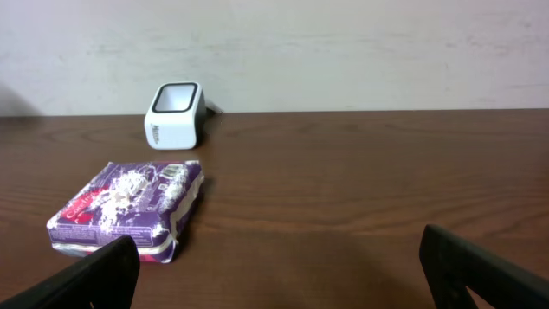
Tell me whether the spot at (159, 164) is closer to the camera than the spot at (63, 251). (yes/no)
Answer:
No.
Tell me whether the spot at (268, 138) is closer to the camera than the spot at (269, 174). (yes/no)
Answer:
No.
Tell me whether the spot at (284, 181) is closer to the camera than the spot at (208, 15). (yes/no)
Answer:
Yes.
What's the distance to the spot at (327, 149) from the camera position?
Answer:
~47 centimetres.
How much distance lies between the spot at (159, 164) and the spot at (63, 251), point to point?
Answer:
~13 centimetres.
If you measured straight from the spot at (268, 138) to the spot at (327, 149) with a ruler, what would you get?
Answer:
~11 centimetres.
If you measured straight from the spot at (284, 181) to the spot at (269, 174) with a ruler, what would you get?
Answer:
~3 centimetres.
